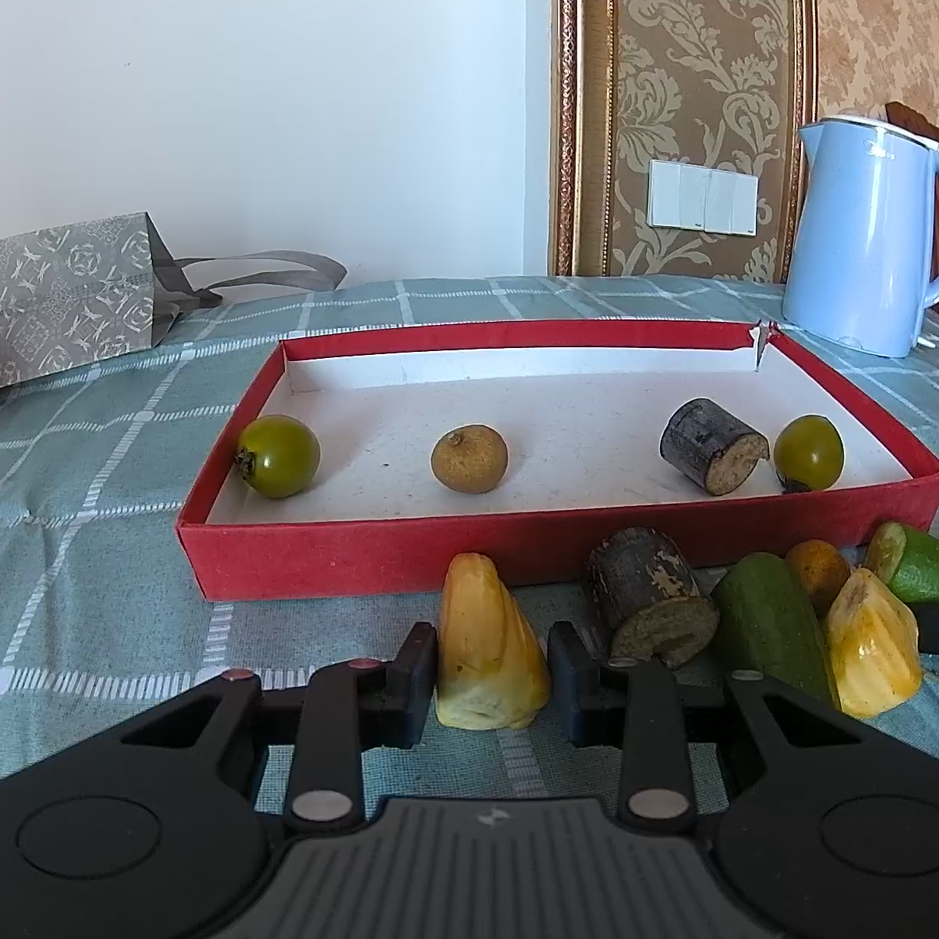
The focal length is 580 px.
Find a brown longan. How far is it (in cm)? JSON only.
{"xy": [469, 459], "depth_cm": 22.1}
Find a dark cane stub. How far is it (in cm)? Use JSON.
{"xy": [713, 455], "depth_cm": 22.3}
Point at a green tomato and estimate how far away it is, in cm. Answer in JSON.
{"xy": [277, 455], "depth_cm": 22.0}
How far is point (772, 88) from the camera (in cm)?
57.4
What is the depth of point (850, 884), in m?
0.041
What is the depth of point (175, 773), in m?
0.060
